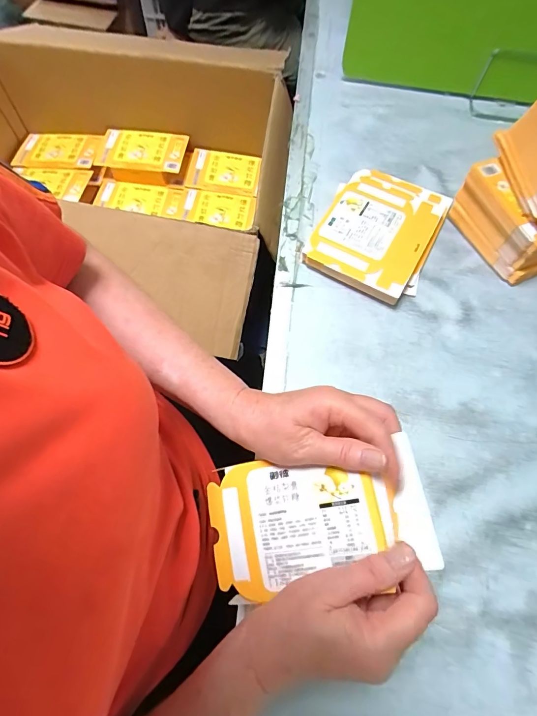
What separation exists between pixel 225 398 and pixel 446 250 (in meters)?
0.41

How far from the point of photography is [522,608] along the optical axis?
1.201 ft

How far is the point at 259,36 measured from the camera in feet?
2.98

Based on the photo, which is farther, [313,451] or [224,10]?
[224,10]

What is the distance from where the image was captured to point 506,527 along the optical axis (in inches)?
15.56

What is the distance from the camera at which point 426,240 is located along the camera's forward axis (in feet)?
1.66

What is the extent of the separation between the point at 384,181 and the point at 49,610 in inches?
23.83

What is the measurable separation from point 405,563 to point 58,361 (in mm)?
249

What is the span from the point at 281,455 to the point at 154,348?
0.14 m

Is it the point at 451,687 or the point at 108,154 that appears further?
the point at 108,154

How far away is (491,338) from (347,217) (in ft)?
0.80

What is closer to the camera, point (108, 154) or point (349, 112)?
point (349, 112)

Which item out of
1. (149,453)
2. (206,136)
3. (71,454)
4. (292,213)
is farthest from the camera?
(206,136)

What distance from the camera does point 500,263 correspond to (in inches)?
20.31

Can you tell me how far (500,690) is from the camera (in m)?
0.34

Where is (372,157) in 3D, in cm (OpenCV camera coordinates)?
(16.8, -32.5, 62.2)

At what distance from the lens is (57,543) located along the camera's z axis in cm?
16.9

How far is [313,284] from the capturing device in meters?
0.51

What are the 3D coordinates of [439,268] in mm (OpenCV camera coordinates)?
(233, -122, 523)

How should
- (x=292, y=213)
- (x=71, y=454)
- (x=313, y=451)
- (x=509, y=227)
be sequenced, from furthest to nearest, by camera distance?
(x=292, y=213), (x=509, y=227), (x=313, y=451), (x=71, y=454)

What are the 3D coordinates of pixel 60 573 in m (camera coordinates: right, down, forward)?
(-0.091, 0.094, 0.168)

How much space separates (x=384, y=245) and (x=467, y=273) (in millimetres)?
123

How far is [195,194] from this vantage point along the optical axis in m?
0.77
